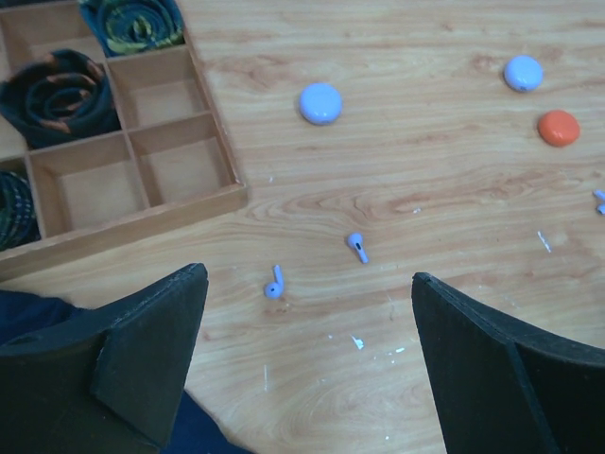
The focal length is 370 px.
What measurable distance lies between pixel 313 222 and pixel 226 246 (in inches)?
3.66

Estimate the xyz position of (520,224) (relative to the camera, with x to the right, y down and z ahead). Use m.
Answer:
(0.247, -0.007, 0.427)

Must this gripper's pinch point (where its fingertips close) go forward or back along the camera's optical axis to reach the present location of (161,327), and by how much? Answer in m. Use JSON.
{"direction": "back", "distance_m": 0.043}

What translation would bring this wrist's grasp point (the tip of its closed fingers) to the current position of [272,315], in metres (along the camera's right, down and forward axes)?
(-0.033, 0.063, 0.205)

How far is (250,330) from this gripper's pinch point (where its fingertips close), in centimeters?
21.9

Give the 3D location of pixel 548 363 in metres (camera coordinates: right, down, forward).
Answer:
(0.041, 0.023, 0.063)

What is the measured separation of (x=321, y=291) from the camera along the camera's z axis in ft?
1.211

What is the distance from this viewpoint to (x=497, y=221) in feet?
1.390

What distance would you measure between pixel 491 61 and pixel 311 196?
33.3cm

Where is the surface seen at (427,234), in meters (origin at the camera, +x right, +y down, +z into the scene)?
(0.131, 0.004, 0.406)

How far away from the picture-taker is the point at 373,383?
13.68 inches

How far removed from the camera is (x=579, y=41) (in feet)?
1.785

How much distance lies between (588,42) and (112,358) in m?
0.725

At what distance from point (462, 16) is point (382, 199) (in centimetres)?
32.8

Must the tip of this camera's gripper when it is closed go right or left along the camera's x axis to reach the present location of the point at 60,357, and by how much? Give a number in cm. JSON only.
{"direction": "left", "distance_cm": 4.3}

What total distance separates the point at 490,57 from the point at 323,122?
276 millimetres

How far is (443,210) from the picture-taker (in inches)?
16.46

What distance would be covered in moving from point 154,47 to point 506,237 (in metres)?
0.433

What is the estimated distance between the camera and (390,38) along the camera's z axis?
492 millimetres

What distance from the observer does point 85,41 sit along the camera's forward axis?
411 millimetres

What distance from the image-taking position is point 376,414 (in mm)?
339

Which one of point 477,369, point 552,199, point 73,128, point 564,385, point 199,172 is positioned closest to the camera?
point 564,385

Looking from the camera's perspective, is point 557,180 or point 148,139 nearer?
point 148,139

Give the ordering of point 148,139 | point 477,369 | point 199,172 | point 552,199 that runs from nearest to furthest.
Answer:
1. point 477,369
2. point 148,139
3. point 199,172
4. point 552,199

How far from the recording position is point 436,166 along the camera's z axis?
0.436 meters

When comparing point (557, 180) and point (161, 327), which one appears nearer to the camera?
point (161, 327)

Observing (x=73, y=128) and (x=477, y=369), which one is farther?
(x=73, y=128)
